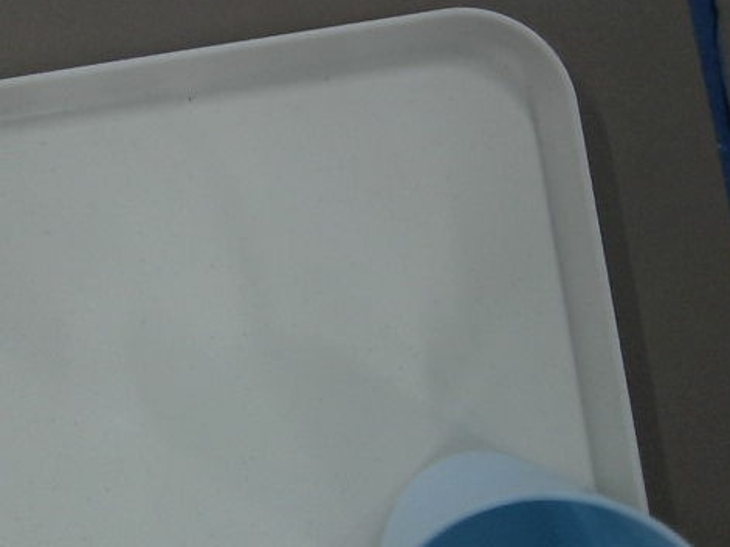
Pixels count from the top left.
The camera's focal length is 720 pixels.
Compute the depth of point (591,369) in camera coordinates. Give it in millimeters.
228 millimeters
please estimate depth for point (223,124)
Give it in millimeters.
230 millimeters
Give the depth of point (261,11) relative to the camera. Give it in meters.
0.232 meters
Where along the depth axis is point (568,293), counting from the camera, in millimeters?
229 millimeters
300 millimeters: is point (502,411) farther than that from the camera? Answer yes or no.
no
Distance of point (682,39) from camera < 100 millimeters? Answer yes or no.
no
